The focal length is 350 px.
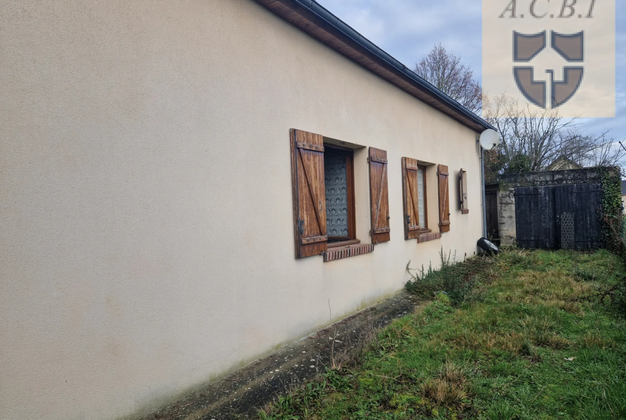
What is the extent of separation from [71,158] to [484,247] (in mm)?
9349

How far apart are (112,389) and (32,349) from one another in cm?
55

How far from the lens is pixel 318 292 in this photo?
13.0 feet

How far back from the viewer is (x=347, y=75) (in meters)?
4.68

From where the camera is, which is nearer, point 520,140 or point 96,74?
point 96,74

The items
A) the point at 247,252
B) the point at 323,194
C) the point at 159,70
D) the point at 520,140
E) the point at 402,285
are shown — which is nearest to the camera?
the point at 159,70

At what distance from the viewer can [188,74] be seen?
276 cm

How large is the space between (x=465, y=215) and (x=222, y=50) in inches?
291

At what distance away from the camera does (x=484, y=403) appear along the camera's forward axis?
2.36m

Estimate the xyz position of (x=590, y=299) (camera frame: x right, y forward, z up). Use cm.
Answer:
(351, 441, -114)

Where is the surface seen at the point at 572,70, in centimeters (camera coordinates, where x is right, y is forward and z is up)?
(1132, 1519, 608)

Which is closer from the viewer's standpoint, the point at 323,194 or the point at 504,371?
the point at 504,371

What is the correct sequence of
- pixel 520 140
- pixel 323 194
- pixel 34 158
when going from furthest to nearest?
pixel 520 140
pixel 323 194
pixel 34 158

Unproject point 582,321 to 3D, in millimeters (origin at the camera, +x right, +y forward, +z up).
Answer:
(2913, 3770, -1203)

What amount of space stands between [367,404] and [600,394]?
156cm

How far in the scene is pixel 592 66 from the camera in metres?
15.0

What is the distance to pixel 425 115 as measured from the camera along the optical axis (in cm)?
681

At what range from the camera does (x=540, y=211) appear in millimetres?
9719

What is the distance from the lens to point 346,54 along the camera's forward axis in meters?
4.59

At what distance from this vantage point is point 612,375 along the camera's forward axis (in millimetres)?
2586

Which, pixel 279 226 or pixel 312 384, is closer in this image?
pixel 312 384

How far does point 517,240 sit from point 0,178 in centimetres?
1123

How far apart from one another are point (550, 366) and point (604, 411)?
2.22 feet
